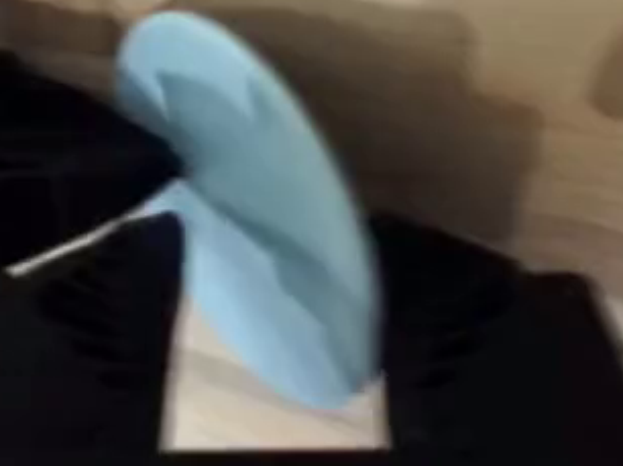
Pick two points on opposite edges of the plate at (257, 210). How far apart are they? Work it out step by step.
Actual span ≈ 10.8 cm
Opposite edges: (132, 26), (366, 386)
Span in pixels = √((366 - 132)² + (386 - 26)²) = 429 px
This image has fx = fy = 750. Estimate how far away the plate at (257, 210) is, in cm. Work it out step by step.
Depth = focal length × actual span / span in pixels = 750 × 10.8 / 429 = 18.9 cm
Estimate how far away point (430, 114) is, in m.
0.187
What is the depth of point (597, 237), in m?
0.189
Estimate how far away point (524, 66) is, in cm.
16.9
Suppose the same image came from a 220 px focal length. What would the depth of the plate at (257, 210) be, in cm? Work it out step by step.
Depth = focal length × actual span / span in pixels = 220 × 10.8 / 429 = 5.5 cm
